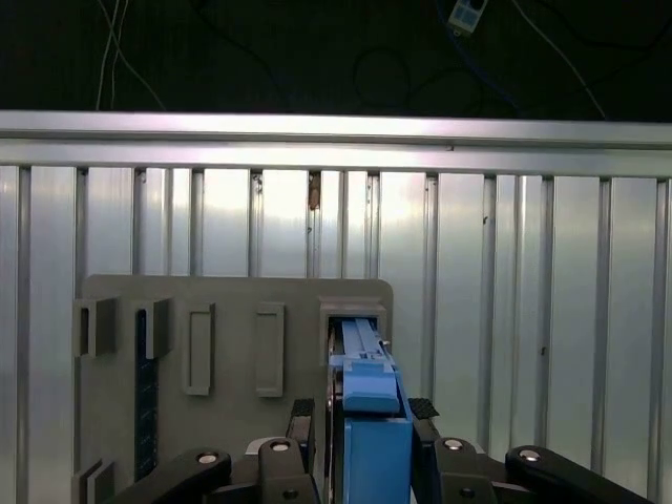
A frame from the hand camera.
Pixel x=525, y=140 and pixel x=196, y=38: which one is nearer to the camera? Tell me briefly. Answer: Of the two, pixel x=525, y=140 and pixel x=196, y=38, the one nearest the camera is pixel x=525, y=140.
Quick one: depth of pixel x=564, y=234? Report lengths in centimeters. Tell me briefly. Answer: Seen from the camera, pixel x=564, y=234 lies at a depth of 28.0 cm.
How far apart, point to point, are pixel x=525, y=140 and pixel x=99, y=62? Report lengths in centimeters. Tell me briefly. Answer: The estimated distance from pixel x=99, y=62 to pixel x=525, y=140 is 118.6 cm.
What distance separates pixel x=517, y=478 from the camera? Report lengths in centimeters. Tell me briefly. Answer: Relative to the camera, pixel x=517, y=478 sits at a depth of 10.9 cm.
